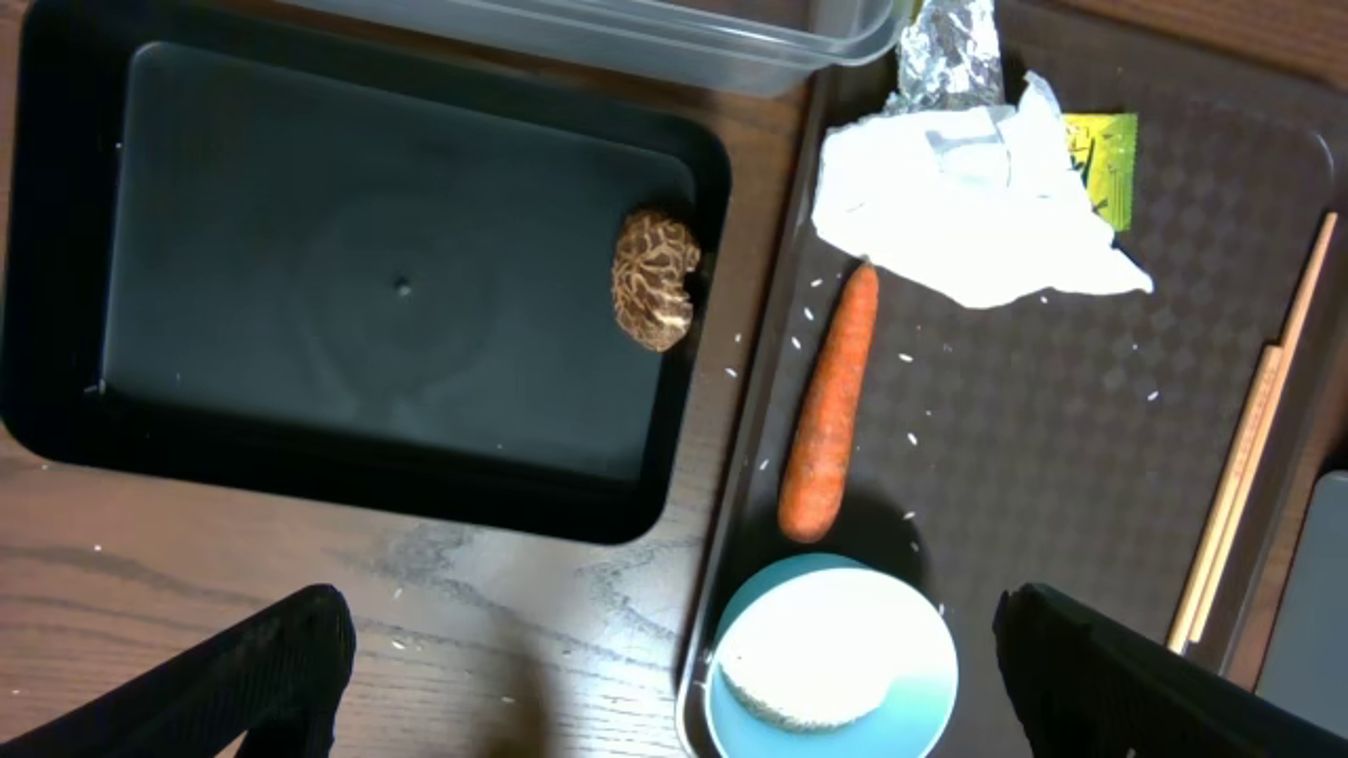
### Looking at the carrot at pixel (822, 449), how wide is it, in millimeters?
I'd put it at 24 mm.

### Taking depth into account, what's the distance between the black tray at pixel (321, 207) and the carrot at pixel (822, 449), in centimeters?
approx 25.2 cm

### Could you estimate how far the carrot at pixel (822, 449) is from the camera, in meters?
Estimated at 0.318 m.

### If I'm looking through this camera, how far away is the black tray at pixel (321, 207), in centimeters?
That's 30.5 cm.

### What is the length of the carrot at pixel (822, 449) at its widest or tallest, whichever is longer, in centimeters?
It comes to about 13.5 cm.

